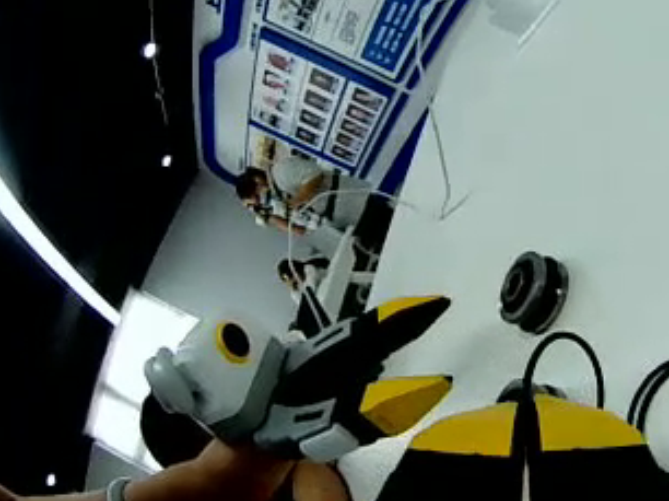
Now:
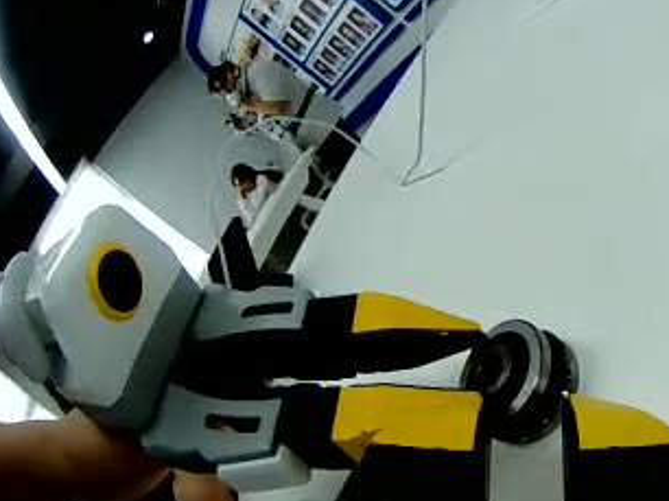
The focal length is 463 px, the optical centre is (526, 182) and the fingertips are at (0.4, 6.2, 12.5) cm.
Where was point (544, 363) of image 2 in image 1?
[543, 273]
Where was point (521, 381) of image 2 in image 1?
[534, 283]
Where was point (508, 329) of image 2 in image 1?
[524, 258]
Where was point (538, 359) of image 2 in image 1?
[540, 271]
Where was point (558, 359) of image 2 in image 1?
[553, 270]
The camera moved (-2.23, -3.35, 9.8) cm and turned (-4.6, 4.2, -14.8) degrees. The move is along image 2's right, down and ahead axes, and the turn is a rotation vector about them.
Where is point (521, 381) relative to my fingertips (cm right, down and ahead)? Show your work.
Same point in image 1: (534, 283)
Lens distortion: too large to triangulate
Estimated depth ~ 13.6 cm
Right of the camera ~ -0.2 cm
Down from the camera ~ 6.3 cm
Offset = (right, down, depth) - fingertips = (-0.2, 6.3, 13.6) - (0.4, 6.2, 12.5) = (-0.6, 0.1, 1.1) cm
Is that point where the fingertips would close? maybe
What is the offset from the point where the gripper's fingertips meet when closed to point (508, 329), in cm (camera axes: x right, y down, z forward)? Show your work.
Same point in image 1: (524, 258)
Lens distortion: small
Corrected for the turn = (524, 258) rotated by (4.6, -4.2, 14.8) degrees = (476, 214)
Disparity in y = 214 - 329 = -115 px
Pixels from centre = 214 - 182 = 32 px
Depth = (focal length * move down - pixels from centre * move ahead) / disparity = (463 * (-3.35) - 32 * 9.8) / (-115) = (-1551.05 - 313.6) / (-115) = -1864.65 / (-115) = 16.2 cm
Right of the camera ~ -0.7 cm
Down from the camera ~ 5.3 cm
Offset = (right, down, depth) - fingertips = (-0.7, 5.3, 16.2) - (0.4, 6.2, 12.5) = (-1.1, -0.9, 3.7) cm
Is that point where the fingertips would close? no
